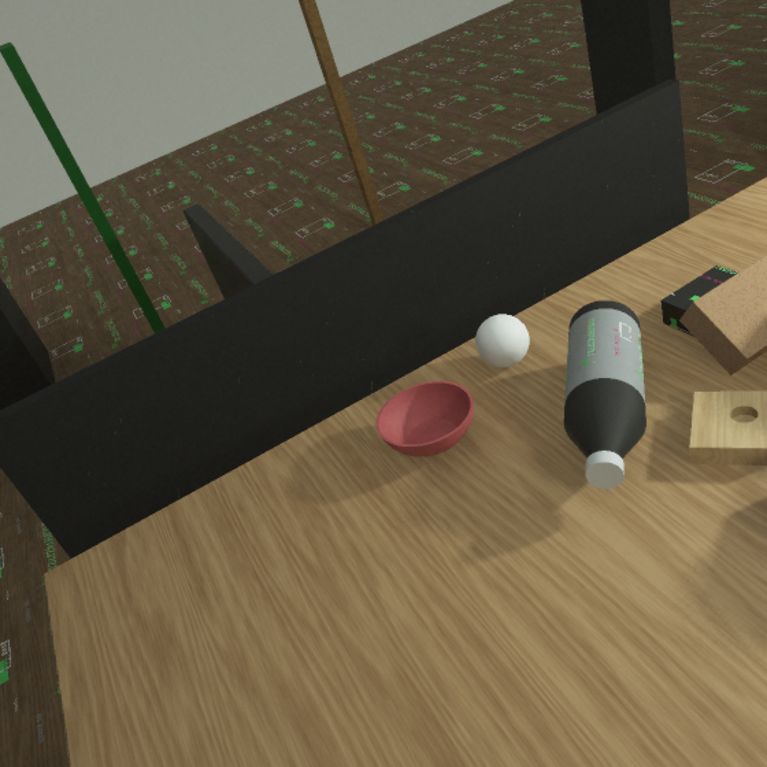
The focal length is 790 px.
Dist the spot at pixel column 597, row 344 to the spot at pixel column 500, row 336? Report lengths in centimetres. 12.1 cm
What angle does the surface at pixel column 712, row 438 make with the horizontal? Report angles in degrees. 0°
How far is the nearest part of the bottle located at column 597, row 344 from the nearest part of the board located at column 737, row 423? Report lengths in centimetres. 3.6 cm
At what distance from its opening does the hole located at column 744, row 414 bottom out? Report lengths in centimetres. 1.0 cm
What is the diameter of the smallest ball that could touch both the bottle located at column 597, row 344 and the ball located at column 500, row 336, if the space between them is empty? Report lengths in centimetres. 4.4 cm
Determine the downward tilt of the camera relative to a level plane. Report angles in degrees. 34°
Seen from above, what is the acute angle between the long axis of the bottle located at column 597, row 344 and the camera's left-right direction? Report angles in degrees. 77°
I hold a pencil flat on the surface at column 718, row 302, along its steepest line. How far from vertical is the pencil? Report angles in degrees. 56°
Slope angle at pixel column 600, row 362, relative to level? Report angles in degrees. 2°
